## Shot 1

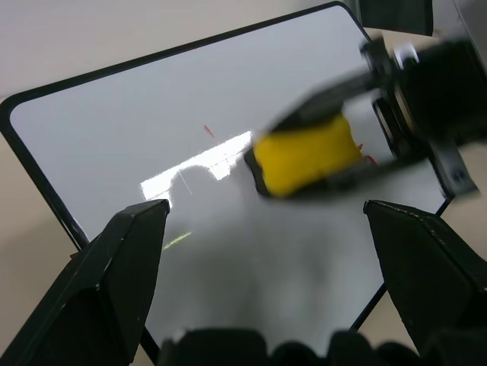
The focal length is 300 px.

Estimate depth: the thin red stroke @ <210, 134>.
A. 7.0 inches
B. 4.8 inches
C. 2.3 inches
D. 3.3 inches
A
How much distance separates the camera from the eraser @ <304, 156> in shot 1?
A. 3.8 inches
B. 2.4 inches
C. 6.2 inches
C
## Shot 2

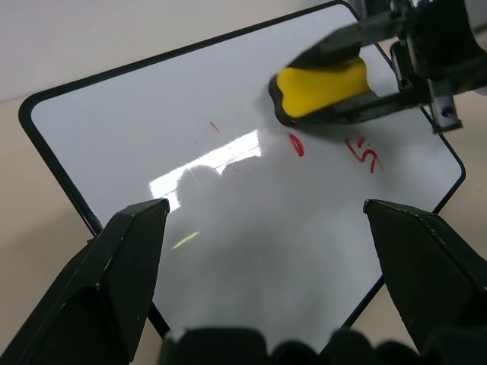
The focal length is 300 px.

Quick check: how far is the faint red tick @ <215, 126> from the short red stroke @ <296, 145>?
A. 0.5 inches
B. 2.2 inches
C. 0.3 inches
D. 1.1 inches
B
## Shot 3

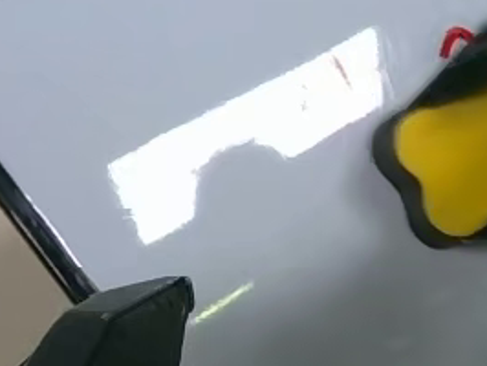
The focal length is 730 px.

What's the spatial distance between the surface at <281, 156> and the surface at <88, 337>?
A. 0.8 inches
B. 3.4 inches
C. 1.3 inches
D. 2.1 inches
B
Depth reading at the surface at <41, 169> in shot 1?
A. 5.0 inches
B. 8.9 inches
A
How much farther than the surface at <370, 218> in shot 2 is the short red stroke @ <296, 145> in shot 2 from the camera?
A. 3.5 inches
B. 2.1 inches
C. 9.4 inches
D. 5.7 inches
A
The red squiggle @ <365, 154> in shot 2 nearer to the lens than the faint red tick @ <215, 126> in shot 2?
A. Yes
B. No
B
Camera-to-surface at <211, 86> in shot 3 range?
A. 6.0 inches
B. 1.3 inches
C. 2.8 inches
A
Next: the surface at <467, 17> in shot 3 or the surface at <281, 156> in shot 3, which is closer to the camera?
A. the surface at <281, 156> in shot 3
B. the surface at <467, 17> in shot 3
A
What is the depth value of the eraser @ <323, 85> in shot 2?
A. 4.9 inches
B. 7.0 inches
B
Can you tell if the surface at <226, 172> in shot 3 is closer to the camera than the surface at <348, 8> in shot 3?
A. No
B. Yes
B
